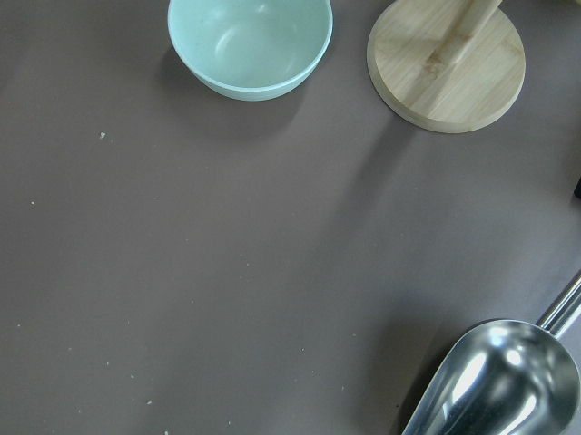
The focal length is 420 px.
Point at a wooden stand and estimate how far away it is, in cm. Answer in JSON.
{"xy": [447, 58], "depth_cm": 38.2}
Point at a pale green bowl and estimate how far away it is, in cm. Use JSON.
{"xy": [251, 49], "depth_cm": 39.1}
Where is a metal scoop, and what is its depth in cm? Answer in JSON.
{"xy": [507, 381], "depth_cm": 32.3}
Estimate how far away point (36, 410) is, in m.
0.322
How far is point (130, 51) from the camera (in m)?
0.394
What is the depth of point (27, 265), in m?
0.346
